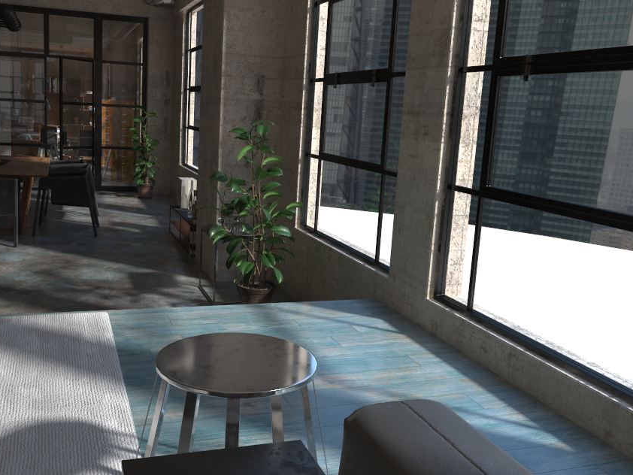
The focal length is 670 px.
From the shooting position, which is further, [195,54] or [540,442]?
[195,54]

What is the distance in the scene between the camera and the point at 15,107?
11244 millimetres

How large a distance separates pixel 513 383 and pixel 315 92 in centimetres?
322

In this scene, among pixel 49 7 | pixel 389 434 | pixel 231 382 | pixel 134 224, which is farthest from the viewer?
pixel 49 7

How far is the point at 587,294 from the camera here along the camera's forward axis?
109 inches

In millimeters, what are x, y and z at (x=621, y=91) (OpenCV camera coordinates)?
(1161, -558, 2582)

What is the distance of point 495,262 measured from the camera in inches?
131

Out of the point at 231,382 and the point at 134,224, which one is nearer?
the point at 231,382

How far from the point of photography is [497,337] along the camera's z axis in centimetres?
320

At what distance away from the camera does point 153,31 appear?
11594mm

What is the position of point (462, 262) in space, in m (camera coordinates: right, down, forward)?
(0.78, 0.13, 3.58)

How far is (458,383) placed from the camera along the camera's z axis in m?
3.05

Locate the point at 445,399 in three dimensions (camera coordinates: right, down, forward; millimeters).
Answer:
(546, 688, 2864)

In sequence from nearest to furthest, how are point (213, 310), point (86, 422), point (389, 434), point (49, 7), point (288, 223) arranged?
point (389, 434), point (86, 422), point (213, 310), point (288, 223), point (49, 7)

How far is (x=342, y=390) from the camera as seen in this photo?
9.45 ft

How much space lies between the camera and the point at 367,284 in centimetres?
450

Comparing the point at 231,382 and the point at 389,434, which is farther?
the point at 231,382

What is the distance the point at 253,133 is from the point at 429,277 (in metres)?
2.91

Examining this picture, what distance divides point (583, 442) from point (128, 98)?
1082cm

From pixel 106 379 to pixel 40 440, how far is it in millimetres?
543

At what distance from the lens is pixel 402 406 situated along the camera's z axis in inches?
44.4

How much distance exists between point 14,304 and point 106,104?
24.0 ft

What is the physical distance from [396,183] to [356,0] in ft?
5.04
